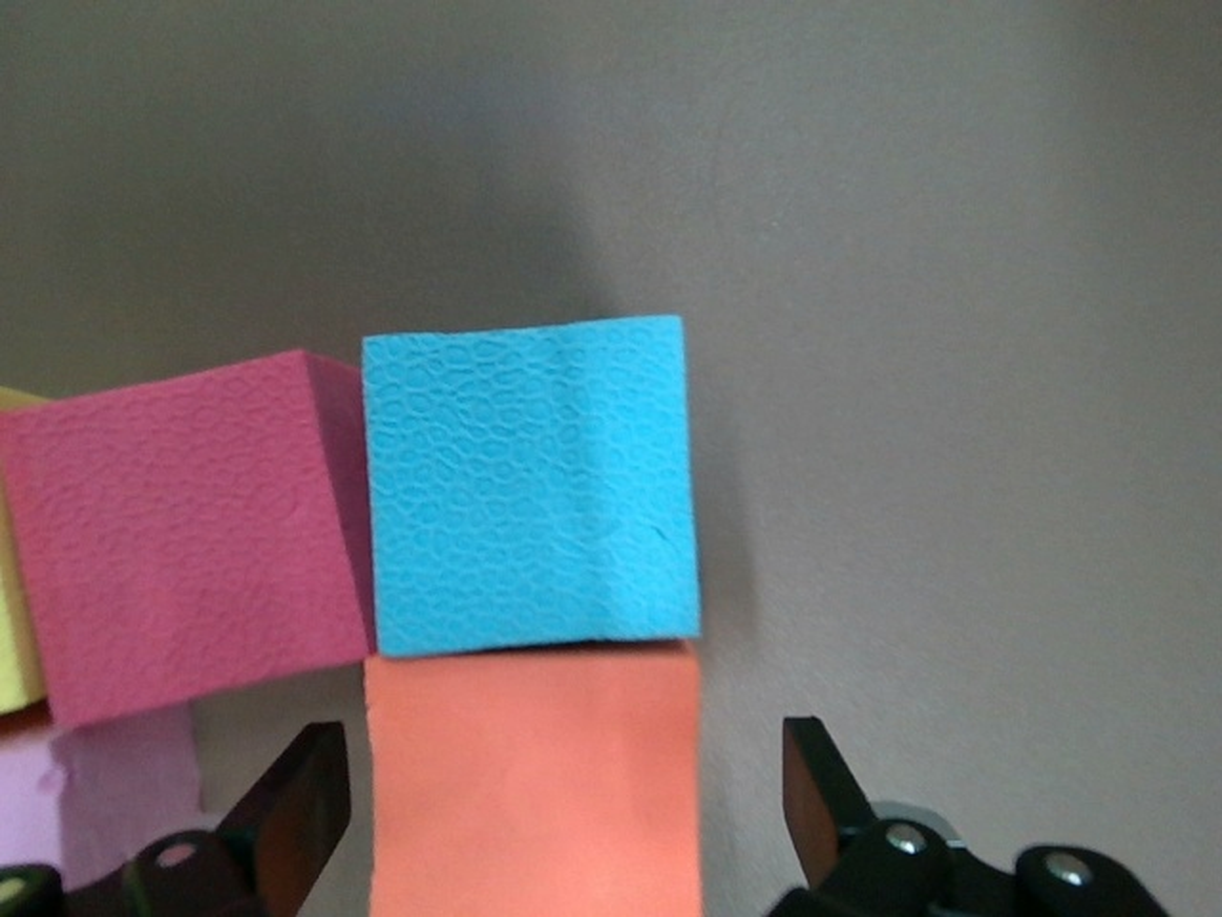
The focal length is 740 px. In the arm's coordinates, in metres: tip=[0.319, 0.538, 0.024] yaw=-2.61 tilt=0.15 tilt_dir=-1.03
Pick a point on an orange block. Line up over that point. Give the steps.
Orange block: pixel (537, 793)
Where the gripper would land: (567, 730)
Gap right in the picture ≈ -0.003 m
Gap up in the picture ≈ -0.002 m
Picture right, in the arm's axes = (cos(yaw), sin(yaw)) = (cos(-2.61), sin(-2.61)) = (-0.862, -0.507)
Picture up, in the arm's axes = (-sin(yaw), cos(yaw)) = (0.507, -0.862)
Move = gap right * picture right + gap up * picture up = -0.003 * (-0.862, -0.507) + (-0.002) * (0.507, -0.862) = (0.002, 0.003) m
Target = tip + move = (0.319, 0.538) + (0.002, 0.003) = (0.321, 0.541) m
Distance to move = sqrt(0.002^2 + 0.003^2) = 0.004 m
Lined up before the move (within 0.02 m)? 0.004 < 0.02, so yes
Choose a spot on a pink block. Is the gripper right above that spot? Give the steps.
Pink block: pixel (193, 507)
Where the gripper would land: (567, 730)
Gap right in the picture ≈ -0.067 m
Gap up in the picture ≈ 0.051 m
Picture right, in the arm's axes = (cos(yaw), sin(yaw)) = (cos(-2.61), sin(-2.61)) = (-0.862, -0.507)
Picture up, in the arm's axes = (-sin(yaw), cos(yaw)) = (0.507, -0.862)
Move = gap right * picture right + gap up * picture up = -0.067 * (-0.862, -0.507) + 0.051 * (0.507, -0.862) = (0.084, -0.010) m
Target = tip + move = (0.319, 0.538) + (0.084, -0.010) = (0.403, 0.528) m
Distance to move = sqrt(0.084^2 + (-0.010)^2) = 0.085 m
Lined up (within 0.02 m)? 0.085 >= 0.02, so no
